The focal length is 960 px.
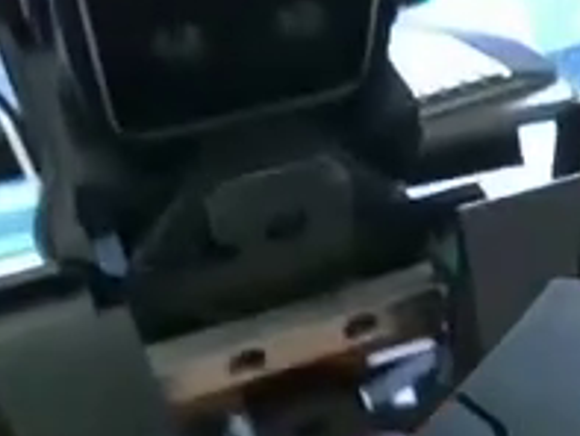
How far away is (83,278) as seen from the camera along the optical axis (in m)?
0.175

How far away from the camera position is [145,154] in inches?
6.77

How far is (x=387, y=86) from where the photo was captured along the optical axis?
0.172m

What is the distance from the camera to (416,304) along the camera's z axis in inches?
7.28

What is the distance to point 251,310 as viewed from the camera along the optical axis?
182mm

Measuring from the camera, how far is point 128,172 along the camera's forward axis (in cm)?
17.2

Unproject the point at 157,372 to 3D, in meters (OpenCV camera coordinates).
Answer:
(-0.021, 0.025, 0.170)

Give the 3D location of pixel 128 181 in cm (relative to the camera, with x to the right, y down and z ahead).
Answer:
(-2.6, -0.7, 17.2)

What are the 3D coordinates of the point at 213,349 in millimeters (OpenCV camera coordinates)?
(-12, 22, 175)

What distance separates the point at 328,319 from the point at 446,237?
28 millimetres

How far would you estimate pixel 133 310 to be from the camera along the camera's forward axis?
0.574 feet

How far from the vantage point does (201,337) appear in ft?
0.581

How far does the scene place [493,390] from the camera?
75 mm
